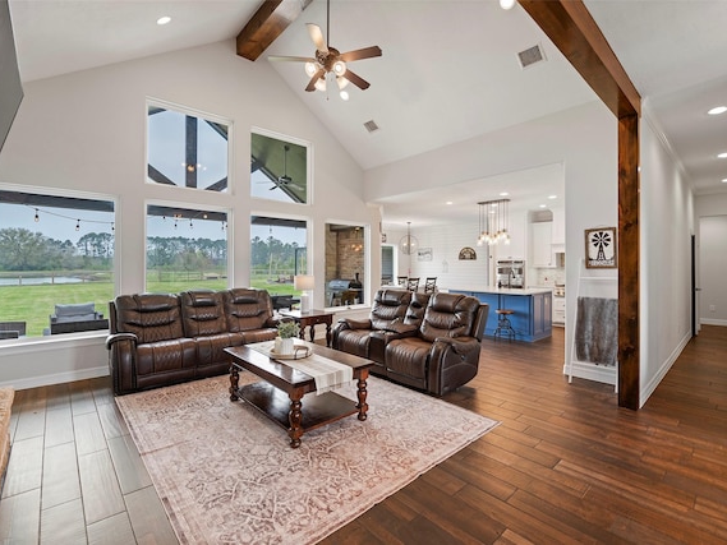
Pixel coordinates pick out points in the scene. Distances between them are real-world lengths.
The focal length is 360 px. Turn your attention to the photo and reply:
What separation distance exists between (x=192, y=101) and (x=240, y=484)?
521 cm

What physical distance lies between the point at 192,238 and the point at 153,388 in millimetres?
2395

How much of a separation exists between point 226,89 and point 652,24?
539 cm

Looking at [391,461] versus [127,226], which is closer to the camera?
[391,461]

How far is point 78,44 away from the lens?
3.88m

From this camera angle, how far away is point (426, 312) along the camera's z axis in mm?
4563

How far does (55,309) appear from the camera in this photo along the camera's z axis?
458cm

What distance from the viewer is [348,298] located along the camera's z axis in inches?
295

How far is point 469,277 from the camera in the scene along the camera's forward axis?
1047 cm

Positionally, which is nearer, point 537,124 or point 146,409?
point 146,409

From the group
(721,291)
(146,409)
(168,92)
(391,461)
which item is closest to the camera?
(391,461)

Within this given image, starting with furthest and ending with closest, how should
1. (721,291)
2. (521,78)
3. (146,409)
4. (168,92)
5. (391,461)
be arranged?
(721,291)
(168,92)
(521,78)
(146,409)
(391,461)

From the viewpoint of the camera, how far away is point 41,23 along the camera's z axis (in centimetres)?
327

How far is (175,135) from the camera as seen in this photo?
5434 mm

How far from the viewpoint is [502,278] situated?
30.0ft

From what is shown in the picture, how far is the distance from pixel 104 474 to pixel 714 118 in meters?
6.36

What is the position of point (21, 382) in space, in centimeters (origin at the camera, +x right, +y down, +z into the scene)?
(-376, 121, 418)

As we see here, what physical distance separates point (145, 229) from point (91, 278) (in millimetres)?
883

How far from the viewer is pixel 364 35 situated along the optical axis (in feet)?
15.6

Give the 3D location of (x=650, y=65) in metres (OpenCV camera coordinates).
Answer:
(2.34, -1.68, 2.82)

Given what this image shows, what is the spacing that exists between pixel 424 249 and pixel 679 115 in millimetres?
8310

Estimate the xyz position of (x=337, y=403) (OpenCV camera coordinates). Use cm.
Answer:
(-22, 116, 321)

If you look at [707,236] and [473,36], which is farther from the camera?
[707,236]
